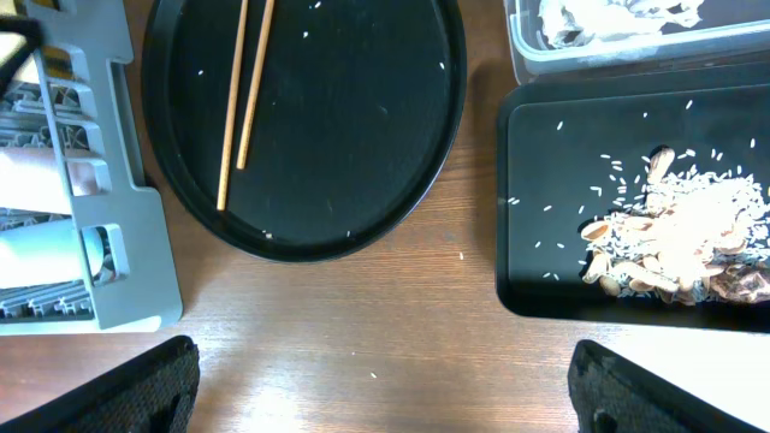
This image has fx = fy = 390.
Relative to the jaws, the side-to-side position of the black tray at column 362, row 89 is 2.1 cm to the left.
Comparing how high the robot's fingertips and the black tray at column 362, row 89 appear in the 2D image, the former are lower.
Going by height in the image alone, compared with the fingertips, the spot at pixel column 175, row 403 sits lower.
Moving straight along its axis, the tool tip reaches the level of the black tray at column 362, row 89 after 32.7 cm.
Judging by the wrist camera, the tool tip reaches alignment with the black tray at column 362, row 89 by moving up.
